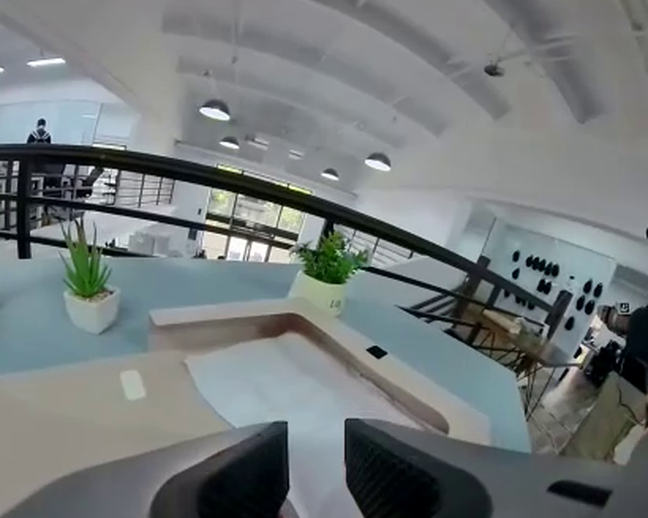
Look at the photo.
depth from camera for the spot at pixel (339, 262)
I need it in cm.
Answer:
47.9
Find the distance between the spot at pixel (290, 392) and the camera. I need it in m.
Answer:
0.231
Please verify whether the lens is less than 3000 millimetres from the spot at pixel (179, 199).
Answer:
Nope.
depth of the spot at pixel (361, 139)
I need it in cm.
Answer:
592.8
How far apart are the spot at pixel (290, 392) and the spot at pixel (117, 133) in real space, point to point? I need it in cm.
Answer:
682.1
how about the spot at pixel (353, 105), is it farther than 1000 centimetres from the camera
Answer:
Nope.
